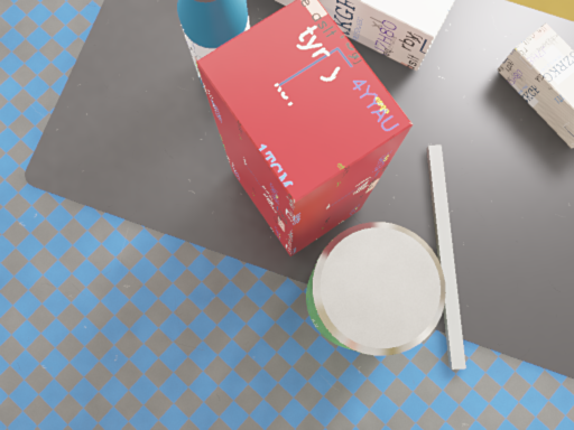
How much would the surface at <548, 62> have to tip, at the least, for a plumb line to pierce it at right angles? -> Roughly 0°
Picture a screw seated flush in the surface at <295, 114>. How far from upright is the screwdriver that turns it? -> Roughly 0°
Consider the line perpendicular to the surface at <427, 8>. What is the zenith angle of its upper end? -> Roughly 0°
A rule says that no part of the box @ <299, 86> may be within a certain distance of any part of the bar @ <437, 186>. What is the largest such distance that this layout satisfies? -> Roughly 5.5cm
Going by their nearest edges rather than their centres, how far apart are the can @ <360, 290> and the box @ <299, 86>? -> Roughly 1.5cm
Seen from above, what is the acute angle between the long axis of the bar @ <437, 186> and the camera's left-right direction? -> Roughly 87°
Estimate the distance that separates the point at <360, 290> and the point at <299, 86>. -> Roughly 11.9cm
